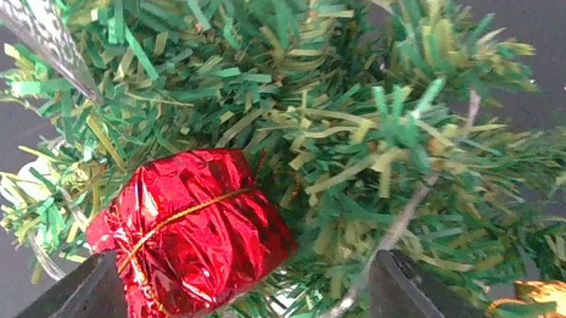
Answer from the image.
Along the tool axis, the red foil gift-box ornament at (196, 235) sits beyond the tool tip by 0.01 meters.
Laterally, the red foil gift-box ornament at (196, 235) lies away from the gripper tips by 0.01 meters to the left.
